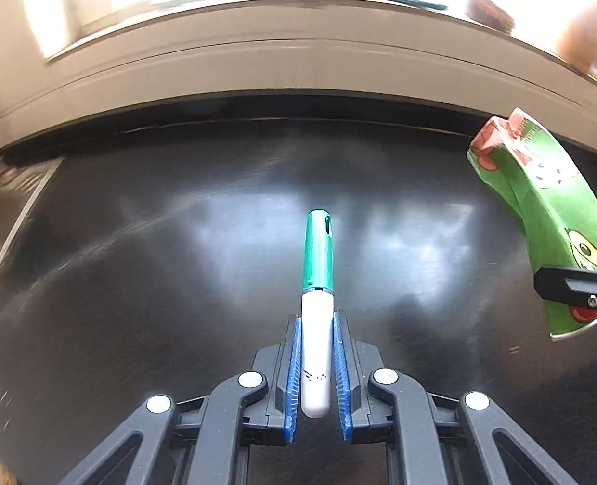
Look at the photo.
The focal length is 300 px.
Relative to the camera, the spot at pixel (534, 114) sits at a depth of 34.2 centimeters.
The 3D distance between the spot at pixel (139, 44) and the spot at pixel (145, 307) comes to 36.1 centimeters.
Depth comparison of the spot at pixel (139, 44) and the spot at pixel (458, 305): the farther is the spot at pixel (139, 44).
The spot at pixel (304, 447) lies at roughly 16.7 centimeters from the camera.
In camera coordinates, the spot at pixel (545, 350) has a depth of 18.9 centimeters.
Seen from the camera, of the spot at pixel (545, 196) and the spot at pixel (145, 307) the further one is the spot at pixel (145, 307).
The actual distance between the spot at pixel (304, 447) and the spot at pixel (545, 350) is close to 23.0 centimeters.
